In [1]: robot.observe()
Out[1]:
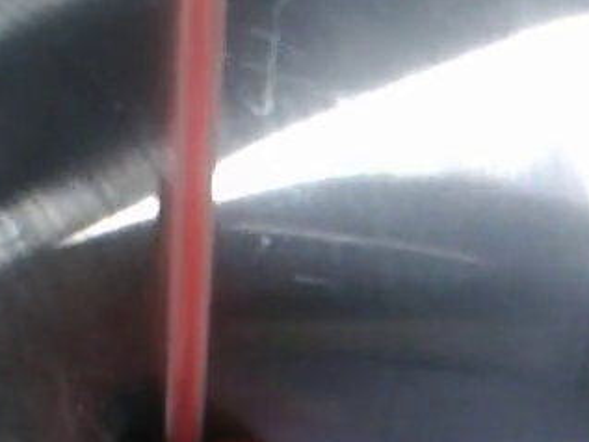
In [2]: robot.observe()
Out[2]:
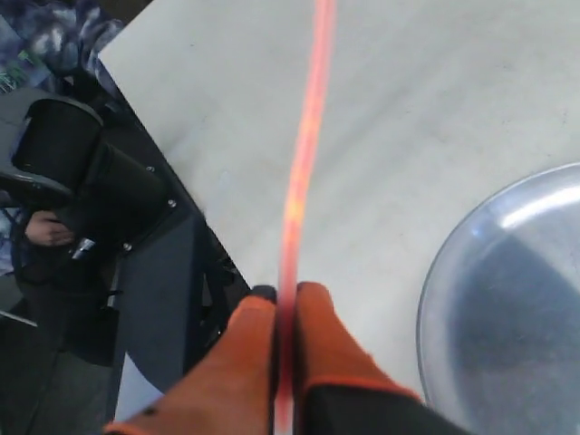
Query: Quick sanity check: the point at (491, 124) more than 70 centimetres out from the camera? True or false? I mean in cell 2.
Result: False
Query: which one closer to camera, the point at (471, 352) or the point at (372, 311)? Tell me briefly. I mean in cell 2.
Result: Looks like the point at (471, 352).
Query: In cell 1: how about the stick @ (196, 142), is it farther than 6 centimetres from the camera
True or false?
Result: True
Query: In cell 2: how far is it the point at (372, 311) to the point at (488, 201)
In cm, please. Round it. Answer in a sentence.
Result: My estimate is 13 centimetres.
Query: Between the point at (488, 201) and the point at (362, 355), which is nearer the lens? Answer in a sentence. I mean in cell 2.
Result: The point at (362, 355) is nearer.
